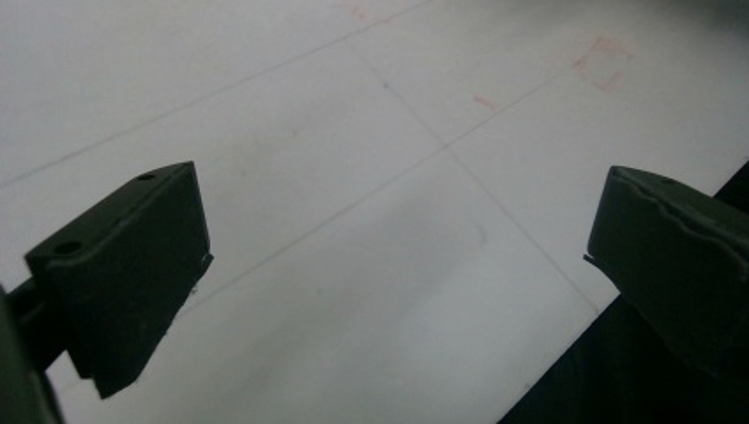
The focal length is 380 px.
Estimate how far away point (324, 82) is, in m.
0.211
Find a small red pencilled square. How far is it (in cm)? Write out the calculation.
Location: (603, 60)
Endpoints: (588, 51), (622, 74)
Span in the image = sqrt((622 - 588)^2 + (74 - 51)^2) = 41 px
Real span ≈ 2.6 cm
Distance = focal length * real span / span in the image = 380 * 2.6 / 41 = 24.1 cm
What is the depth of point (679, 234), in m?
0.066
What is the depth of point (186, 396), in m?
0.139
